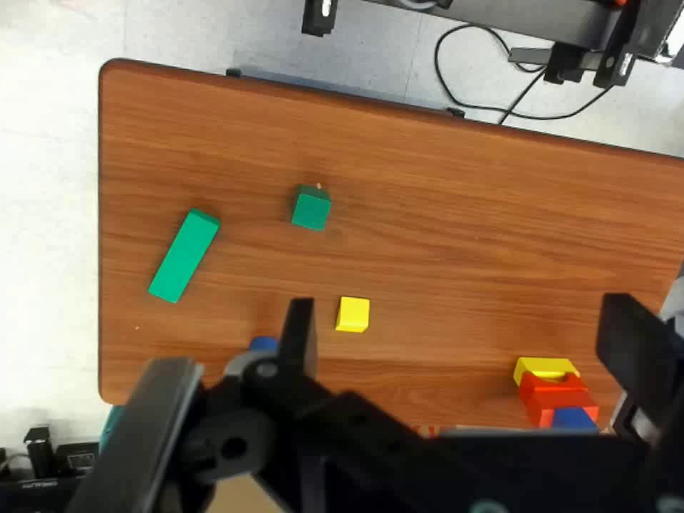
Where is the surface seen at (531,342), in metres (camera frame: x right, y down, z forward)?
(0.213, 0.096, 0.575)

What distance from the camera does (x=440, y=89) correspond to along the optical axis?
1.156 m

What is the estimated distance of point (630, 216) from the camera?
20.54 inches

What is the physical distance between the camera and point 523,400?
584mm

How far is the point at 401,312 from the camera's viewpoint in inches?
21.46

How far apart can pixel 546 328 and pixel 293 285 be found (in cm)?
28.3

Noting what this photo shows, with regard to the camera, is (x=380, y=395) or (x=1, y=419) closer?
(x=380, y=395)

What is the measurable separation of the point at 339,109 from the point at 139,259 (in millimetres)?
232

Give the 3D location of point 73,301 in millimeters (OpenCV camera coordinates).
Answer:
(-641, 109, 1293)

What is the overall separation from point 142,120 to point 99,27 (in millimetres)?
761

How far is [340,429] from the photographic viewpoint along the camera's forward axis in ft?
0.291

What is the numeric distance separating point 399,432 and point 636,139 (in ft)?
4.610

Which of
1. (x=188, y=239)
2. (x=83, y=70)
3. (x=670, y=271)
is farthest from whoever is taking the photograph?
(x=83, y=70)

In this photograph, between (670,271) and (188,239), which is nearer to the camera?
(188,239)

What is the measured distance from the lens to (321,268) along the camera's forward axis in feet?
1.696

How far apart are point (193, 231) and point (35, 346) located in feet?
3.538

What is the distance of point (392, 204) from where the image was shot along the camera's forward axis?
495mm

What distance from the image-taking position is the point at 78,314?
130.7 centimetres

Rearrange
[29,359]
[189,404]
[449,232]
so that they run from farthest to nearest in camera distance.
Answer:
[29,359] > [449,232] > [189,404]

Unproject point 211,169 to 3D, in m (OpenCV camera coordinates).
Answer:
(-0.114, -0.077, 0.469)

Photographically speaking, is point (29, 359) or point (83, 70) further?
point (29, 359)

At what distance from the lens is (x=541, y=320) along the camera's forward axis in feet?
1.851

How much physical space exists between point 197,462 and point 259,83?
0.400 meters
